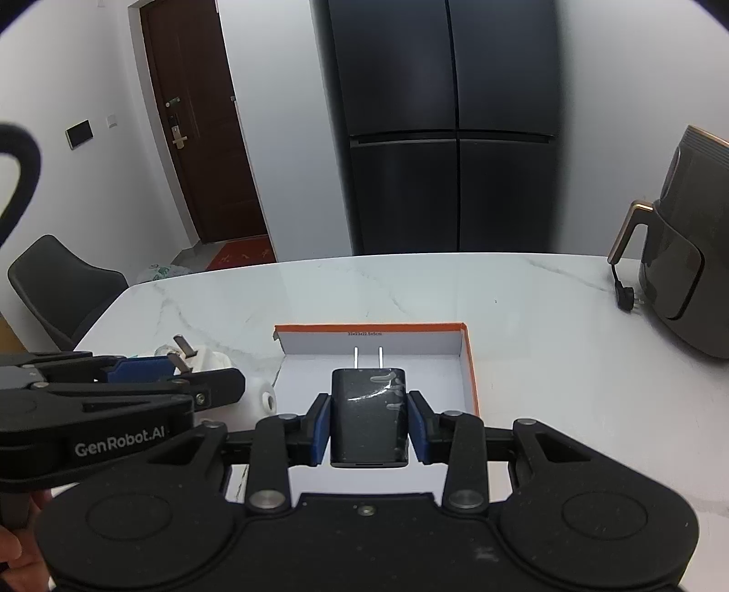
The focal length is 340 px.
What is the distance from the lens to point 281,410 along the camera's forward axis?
0.368 m

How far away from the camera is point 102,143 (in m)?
1.392

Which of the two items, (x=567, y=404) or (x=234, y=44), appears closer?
(x=567, y=404)

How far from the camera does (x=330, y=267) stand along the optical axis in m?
0.594

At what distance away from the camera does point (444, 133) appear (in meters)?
1.093

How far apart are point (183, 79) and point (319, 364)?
236.8 centimetres

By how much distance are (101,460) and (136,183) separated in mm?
2452

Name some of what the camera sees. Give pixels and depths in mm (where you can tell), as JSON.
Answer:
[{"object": "chair", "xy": [59, 282]}, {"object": "black charger", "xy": [367, 416], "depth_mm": 129}]

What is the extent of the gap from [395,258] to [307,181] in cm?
82.1

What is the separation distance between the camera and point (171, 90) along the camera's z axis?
1.664 meters

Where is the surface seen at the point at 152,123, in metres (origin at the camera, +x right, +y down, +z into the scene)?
(-1.485, -1.367, 1.723)

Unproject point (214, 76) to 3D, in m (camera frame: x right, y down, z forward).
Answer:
(-0.984, -1.575, 1.617)

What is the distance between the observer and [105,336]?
0.534 m

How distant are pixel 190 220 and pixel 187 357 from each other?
2622mm

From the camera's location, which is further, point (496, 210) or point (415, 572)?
point (496, 210)

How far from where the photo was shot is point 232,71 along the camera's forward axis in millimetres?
932

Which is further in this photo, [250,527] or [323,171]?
[323,171]

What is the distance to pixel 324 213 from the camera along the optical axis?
1321 mm
